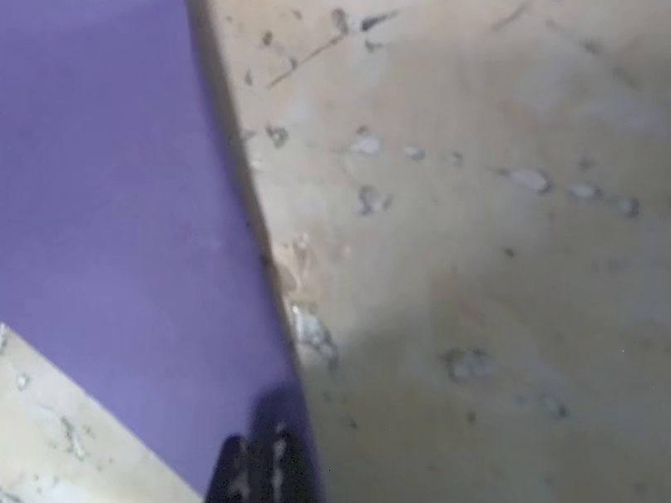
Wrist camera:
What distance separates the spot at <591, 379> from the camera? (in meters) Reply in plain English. Around 0.090 m.
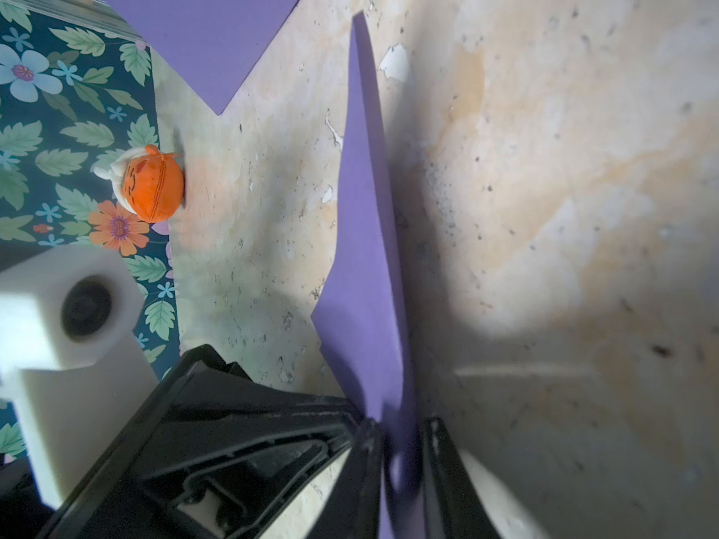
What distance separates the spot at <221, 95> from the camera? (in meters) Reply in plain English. Around 0.253 m.
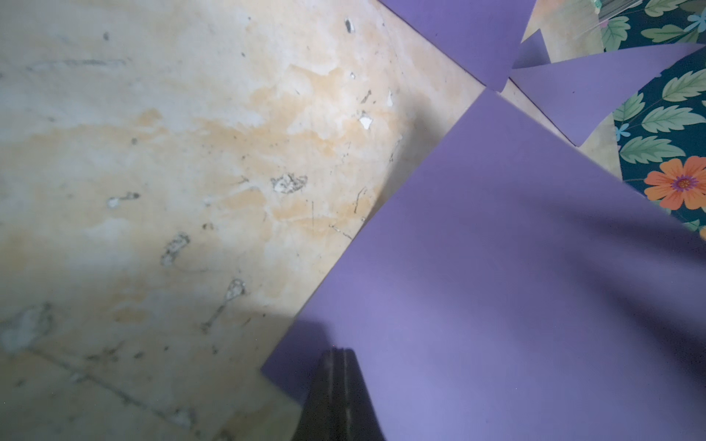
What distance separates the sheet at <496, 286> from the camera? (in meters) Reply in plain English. Around 0.113 m.
